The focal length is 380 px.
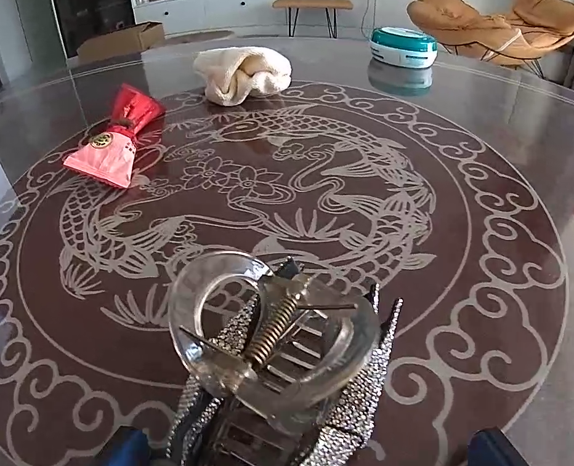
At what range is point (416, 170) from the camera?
21.5 cm

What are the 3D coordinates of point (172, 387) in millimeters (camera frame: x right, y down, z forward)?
(-41, 53, 121)

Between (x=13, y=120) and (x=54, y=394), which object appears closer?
(x=54, y=394)

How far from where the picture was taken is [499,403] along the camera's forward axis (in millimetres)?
109

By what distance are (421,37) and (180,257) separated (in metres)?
0.356

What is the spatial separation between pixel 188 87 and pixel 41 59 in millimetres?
4630

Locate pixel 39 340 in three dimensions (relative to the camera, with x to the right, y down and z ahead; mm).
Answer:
(-112, 41, 139)

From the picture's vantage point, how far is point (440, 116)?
0.914 feet

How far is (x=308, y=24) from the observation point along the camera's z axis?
2410mm

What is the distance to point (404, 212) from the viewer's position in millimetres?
186

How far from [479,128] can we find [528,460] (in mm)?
248

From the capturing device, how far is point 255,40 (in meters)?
0.476

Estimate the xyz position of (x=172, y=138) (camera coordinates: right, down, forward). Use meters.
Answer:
(-0.082, -0.071, 0.259)

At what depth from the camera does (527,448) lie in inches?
3.74

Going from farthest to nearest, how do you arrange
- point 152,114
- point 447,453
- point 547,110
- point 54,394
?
point 547,110
point 152,114
point 54,394
point 447,453

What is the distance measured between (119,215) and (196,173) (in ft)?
0.168

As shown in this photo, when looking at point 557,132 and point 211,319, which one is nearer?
point 211,319

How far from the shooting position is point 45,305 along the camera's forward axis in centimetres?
15.3

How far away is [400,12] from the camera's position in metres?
2.258

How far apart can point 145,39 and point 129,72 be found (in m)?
2.539

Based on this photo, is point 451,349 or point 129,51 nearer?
point 451,349

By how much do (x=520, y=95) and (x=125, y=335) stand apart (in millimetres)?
429

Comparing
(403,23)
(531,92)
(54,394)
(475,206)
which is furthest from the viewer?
(403,23)
